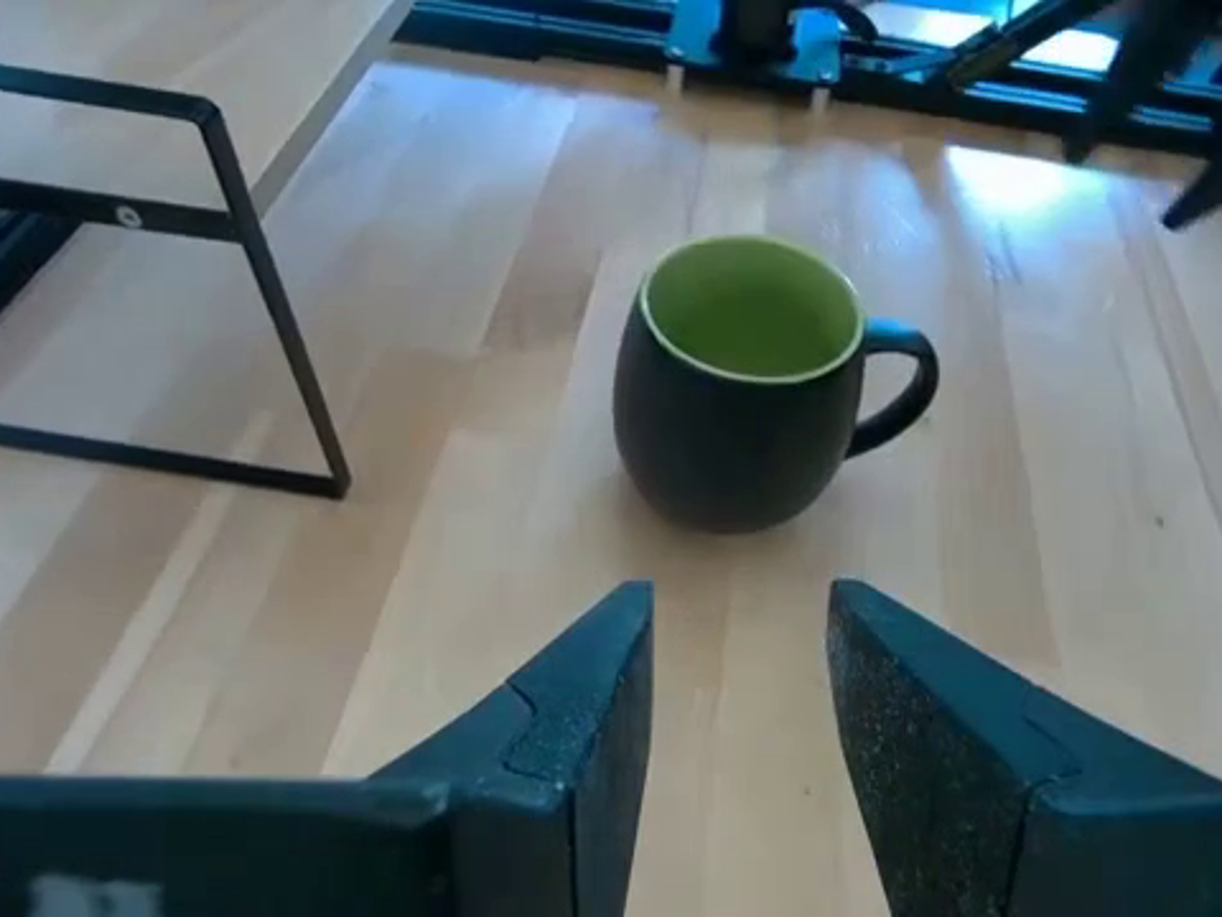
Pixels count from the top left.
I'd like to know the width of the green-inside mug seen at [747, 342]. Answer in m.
0.113
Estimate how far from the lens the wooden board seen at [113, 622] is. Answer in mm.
324
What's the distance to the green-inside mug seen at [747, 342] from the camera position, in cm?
35.4
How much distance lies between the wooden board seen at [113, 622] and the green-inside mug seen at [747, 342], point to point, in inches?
11.0
